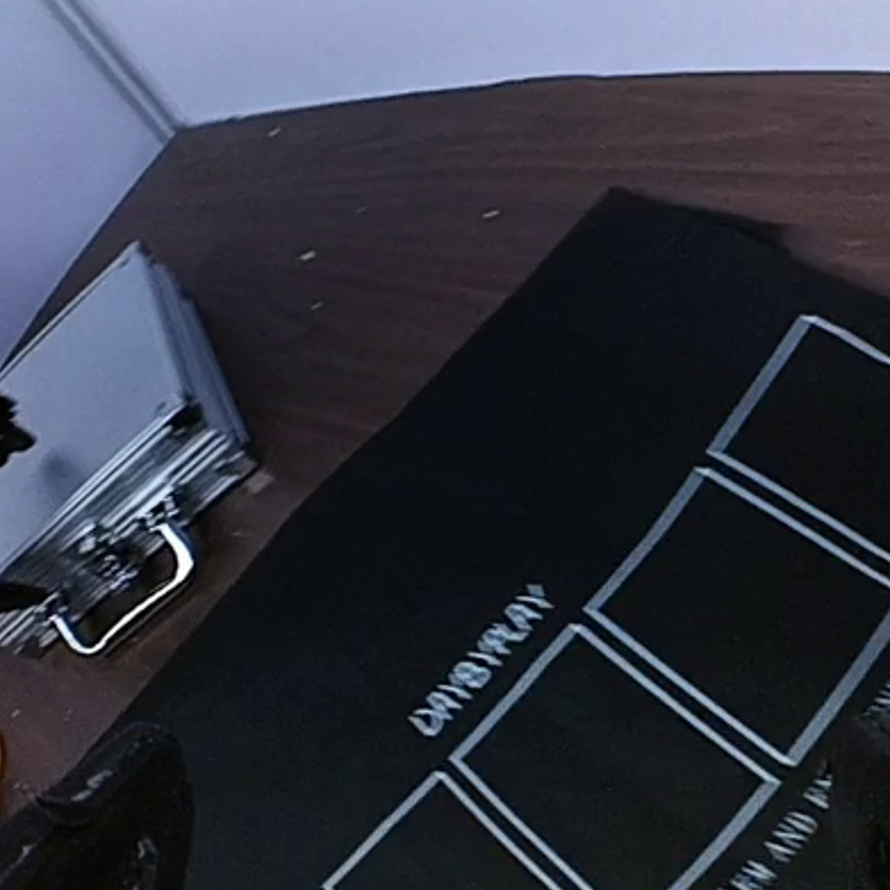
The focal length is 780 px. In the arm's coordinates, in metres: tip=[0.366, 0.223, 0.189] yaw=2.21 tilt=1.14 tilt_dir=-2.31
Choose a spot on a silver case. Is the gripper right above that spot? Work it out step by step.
Silver case: pixel (119, 392)
Where the gripper would land: (719, 838)
Error right in the picture: about -0.285 m
Error up in the picture: about 0.232 m
Picture right, in the arm's axes = (cos(yaw), sin(yaw)) = (cos(2.21), sin(2.21)) = (-0.597, 0.803)
Picture up, in the arm's axes = (-sin(yaw), cos(yaw)) = (-0.803, -0.597)
Move = error right * picture right + error up * picture up = -0.285 * (-0.597, 0.803) + 0.232 * (-0.803, -0.597) = (-0.016, -0.367) m
New position = tip + move = (0.366, 0.223) + (-0.016, -0.367) = (0.350, -0.144) m
Distance to move = sqrt((-0.016)^2 + (-0.367)^2) = 0.367 m
Lined up (within 0.02 m)? 0.367 >= 0.02, so no
